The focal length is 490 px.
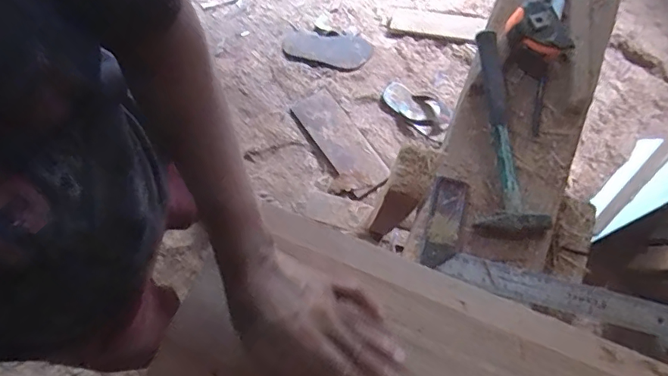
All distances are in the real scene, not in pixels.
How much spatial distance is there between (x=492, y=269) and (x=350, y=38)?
104.3 centimetres

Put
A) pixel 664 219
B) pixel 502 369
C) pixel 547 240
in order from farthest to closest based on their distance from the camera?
pixel 664 219 > pixel 547 240 > pixel 502 369

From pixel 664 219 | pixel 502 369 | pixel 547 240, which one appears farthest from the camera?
pixel 664 219

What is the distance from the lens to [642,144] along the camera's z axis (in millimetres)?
1339

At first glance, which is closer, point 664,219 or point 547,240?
point 547,240

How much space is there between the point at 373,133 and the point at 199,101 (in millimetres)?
1004

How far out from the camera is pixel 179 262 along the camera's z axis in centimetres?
129.8

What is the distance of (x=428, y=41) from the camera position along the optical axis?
4.767 feet

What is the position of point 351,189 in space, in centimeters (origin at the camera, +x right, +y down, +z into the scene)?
(4.7, 0.3, 136.1)

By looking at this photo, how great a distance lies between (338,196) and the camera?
1.36m

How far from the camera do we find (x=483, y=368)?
47.9 centimetres

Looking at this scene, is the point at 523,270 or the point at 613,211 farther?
the point at 613,211

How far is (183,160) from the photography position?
449mm

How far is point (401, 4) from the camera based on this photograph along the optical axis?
4.839 feet

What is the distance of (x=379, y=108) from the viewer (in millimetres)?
1422

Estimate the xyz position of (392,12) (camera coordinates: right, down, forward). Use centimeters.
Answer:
(17.8, -53.2, 148.5)

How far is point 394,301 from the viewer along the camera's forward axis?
497 millimetres

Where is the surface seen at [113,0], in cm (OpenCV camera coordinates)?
(-17.7, -15.1, 39.4)

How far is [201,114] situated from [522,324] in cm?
37.2

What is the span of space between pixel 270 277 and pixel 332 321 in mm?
70

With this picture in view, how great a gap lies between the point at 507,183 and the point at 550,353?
0.677ft

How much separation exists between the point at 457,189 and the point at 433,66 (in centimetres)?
91.8

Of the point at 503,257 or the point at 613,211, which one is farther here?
the point at 613,211
